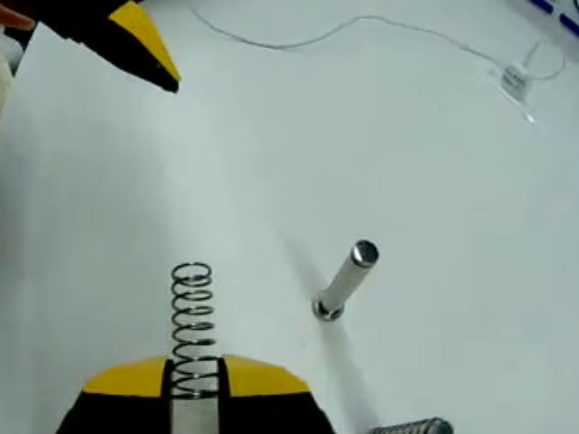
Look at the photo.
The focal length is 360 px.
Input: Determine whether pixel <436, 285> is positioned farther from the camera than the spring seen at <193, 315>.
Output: yep
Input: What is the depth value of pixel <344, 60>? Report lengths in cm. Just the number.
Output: 36.0
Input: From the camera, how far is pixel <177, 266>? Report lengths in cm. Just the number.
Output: 18.4
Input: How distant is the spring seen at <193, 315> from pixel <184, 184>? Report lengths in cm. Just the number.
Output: 9.0
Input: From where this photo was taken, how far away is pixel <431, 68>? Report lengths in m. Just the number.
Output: 0.386
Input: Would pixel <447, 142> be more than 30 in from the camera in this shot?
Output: nope
